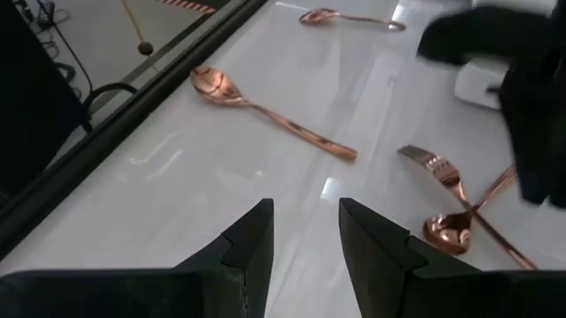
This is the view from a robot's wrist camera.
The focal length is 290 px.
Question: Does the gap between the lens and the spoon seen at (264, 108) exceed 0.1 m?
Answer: Yes.

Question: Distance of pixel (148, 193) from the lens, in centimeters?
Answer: 25.6 cm.

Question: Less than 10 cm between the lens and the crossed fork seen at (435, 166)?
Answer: No.

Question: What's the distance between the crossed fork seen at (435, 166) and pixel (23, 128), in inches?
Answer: 58.8 in.

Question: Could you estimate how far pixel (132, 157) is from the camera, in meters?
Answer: 0.280 m.

